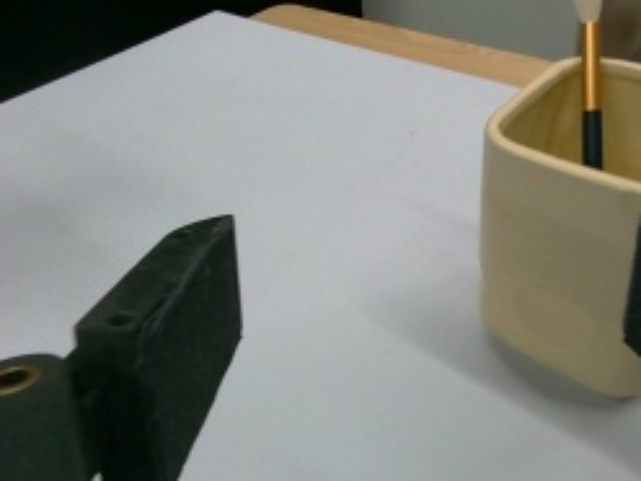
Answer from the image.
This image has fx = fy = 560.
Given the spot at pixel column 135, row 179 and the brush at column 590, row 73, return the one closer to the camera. brush at column 590, row 73
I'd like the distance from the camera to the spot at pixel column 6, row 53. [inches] 50
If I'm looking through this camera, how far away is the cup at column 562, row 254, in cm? 19
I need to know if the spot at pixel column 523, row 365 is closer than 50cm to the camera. Yes
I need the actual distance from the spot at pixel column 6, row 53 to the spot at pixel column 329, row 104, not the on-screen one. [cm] 112
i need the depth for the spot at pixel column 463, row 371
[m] 0.24
